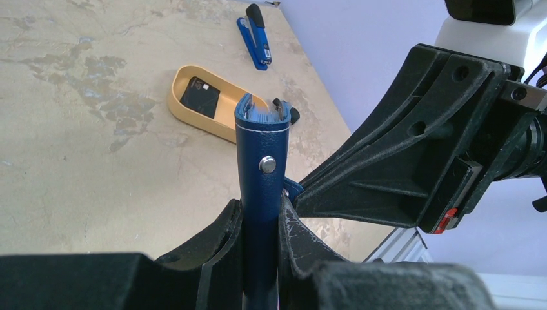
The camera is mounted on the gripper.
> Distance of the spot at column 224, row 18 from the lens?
0.657 m
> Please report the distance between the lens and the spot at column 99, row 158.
0.378 m
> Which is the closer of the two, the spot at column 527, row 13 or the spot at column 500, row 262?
the spot at column 527, row 13
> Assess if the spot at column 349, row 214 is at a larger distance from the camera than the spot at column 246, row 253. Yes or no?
yes
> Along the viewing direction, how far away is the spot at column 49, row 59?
0.393 m
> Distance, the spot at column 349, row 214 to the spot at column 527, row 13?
0.135 m
